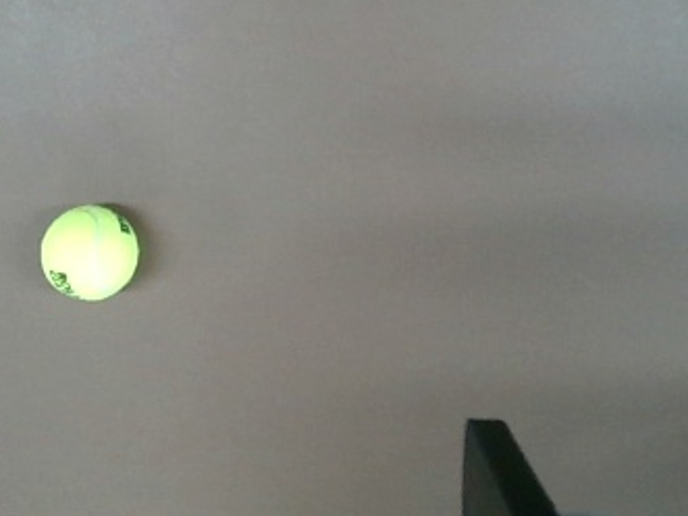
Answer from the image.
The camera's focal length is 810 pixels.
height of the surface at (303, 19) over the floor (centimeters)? about 0.0 centimetres
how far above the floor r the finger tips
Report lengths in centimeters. about 44.5 centimetres
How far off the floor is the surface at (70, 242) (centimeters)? about 5.4 centimetres
